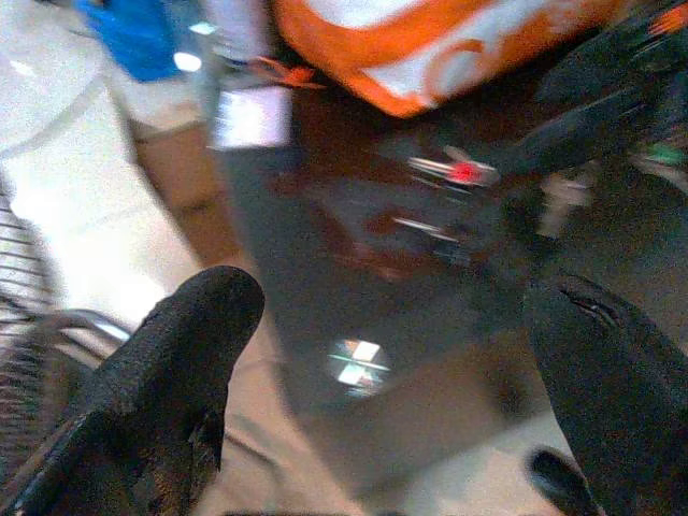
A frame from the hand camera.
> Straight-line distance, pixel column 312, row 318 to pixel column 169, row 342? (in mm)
218 mm
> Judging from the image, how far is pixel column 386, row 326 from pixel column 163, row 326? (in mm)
216 mm
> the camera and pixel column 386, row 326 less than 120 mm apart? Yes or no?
no
